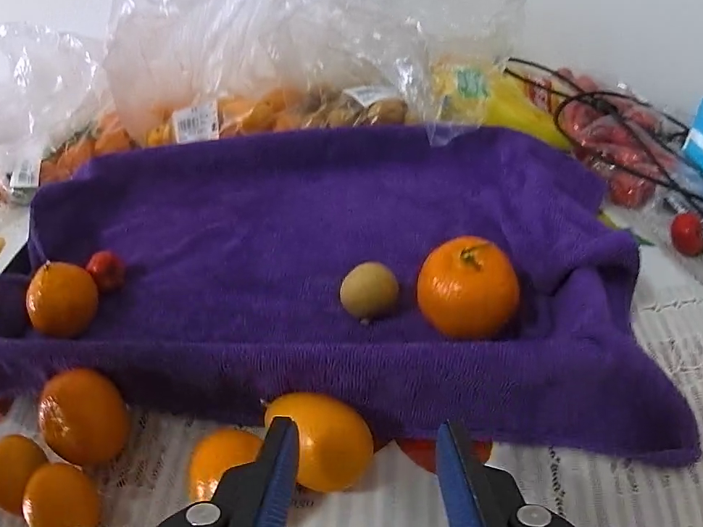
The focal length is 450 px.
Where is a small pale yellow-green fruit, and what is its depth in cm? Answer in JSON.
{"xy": [371, 286], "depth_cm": 19.5}
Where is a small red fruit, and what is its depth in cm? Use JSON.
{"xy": [685, 227], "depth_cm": 22.6}
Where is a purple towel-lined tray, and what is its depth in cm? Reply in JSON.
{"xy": [238, 241], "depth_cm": 25.8}
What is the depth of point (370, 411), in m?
0.158
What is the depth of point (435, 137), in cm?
27.2
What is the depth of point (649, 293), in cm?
20.8
